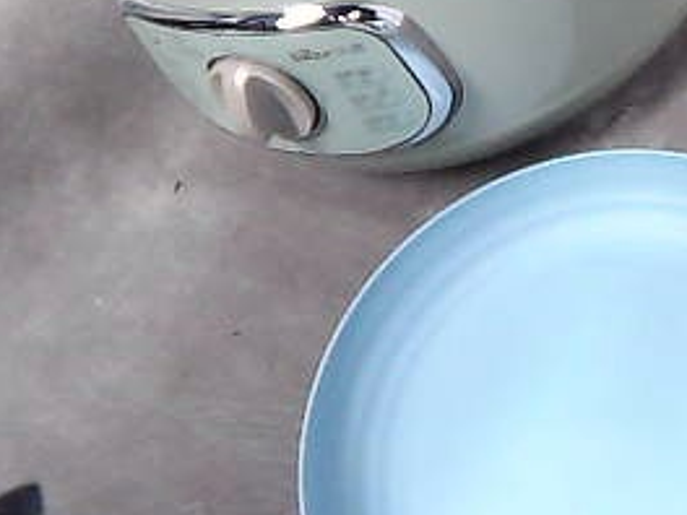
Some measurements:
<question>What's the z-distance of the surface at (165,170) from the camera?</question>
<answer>It's roughly 535 millimeters from the lens.</answer>
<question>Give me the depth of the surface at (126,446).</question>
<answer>About 475 millimeters.</answer>
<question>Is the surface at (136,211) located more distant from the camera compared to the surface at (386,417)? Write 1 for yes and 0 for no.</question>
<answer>1</answer>
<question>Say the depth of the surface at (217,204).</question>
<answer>Approximately 512 millimeters.</answer>
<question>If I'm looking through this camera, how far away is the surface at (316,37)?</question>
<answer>Somewhere near 373 millimeters.</answer>
